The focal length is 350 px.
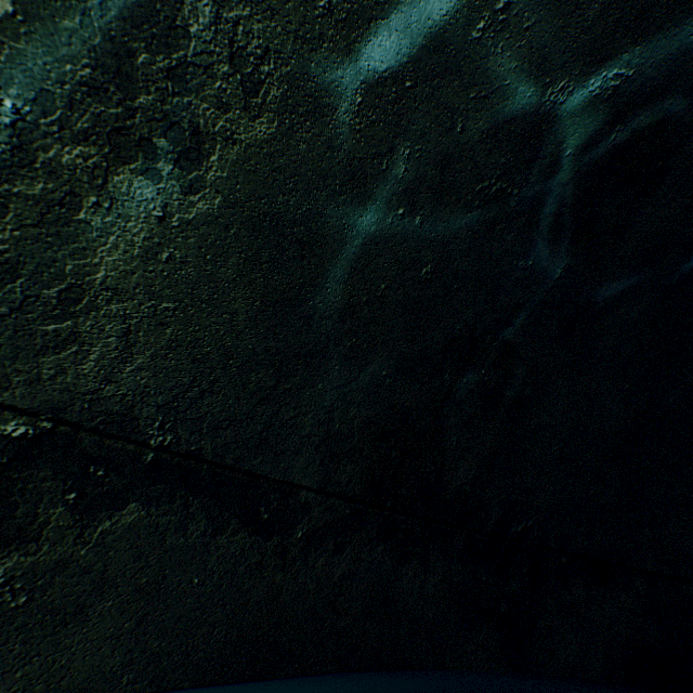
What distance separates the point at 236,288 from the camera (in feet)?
3.40

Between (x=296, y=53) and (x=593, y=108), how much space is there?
3.39 feet

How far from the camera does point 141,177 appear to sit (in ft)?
2.72

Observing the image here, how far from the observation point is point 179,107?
82 cm

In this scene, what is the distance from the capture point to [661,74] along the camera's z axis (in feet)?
3.78

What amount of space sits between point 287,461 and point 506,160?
1329mm

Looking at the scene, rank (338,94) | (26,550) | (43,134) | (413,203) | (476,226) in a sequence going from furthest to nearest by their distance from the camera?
(476,226) → (413,203) → (338,94) → (26,550) → (43,134)

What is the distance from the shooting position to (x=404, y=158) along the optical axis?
3.70 feet

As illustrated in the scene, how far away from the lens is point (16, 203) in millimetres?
722

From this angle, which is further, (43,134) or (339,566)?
(339,566)

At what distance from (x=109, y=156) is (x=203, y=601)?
1.23m

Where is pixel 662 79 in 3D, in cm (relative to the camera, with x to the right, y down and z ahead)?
(106, -90, 116)

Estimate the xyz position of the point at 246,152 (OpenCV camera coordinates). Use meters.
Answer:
(-0.27, -0.52, 0.93)

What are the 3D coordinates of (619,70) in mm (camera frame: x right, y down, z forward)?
(893, -900, 1132)

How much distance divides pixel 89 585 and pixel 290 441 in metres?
0.63

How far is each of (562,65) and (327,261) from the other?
0.96 m

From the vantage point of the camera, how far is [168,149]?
841 millimetres

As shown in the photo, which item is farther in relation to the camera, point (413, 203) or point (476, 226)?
point (476, 226)

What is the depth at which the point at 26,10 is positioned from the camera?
0.66m

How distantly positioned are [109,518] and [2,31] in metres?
1.07

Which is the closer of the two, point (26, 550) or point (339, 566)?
point (26, 550)

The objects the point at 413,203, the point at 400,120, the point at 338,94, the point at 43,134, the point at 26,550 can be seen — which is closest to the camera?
the point at 43,134

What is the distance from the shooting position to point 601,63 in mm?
1109
